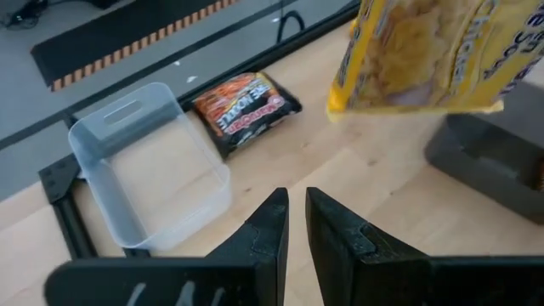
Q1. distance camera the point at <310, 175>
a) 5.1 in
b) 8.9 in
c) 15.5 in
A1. c

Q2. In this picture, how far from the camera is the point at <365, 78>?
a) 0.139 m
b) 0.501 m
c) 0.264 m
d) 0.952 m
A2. a

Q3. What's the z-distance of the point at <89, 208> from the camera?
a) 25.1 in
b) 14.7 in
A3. b

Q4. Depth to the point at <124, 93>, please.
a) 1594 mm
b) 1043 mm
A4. a

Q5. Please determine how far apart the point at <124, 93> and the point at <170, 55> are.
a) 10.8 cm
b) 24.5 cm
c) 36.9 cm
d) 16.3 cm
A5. c

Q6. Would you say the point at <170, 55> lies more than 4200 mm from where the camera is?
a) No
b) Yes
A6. a

